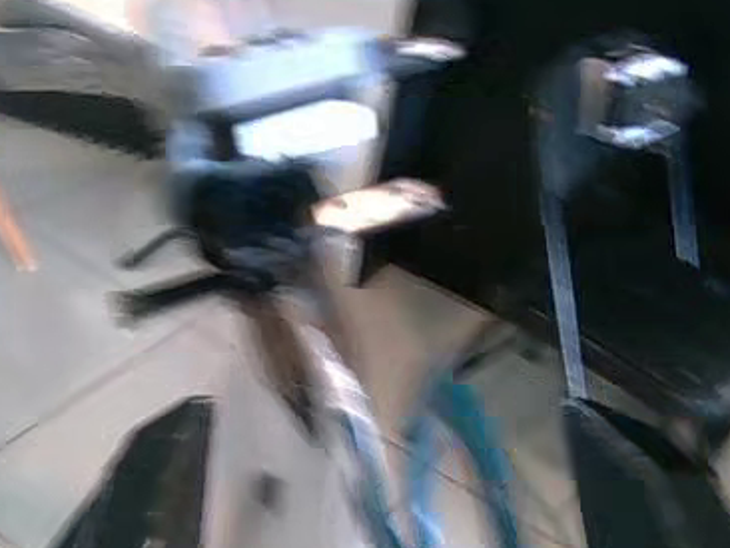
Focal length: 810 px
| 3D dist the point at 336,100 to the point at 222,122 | 40 mm |
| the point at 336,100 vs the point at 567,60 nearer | The point at 336,100 |
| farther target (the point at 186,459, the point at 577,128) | The point at 577,128 |
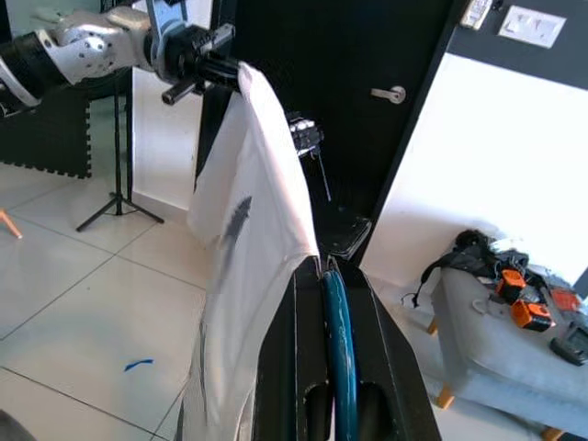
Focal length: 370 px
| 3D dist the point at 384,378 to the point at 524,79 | 1322 mm |
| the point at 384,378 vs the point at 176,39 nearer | The point at 384,378 |
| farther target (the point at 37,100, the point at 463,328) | The point at 463,328 |
